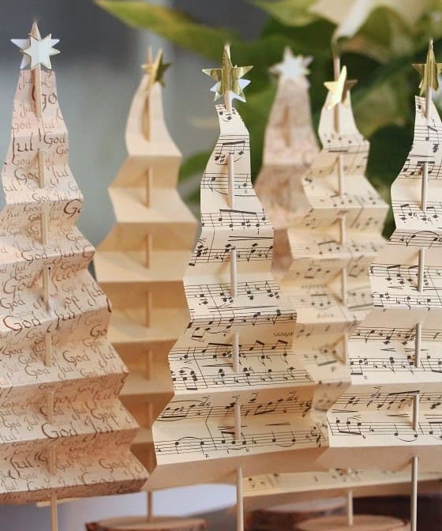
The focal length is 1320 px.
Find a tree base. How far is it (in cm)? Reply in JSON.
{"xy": [147, 525], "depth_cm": 51.0}
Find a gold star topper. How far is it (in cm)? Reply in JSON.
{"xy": [229, 78], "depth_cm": 46.4}
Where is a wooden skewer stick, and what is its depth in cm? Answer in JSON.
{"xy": [342, 217], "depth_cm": 52.3}
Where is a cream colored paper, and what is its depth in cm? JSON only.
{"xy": [147, 261], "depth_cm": 54.9}
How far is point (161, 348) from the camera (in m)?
0.55
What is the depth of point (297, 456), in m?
0.48
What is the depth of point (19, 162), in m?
0.48
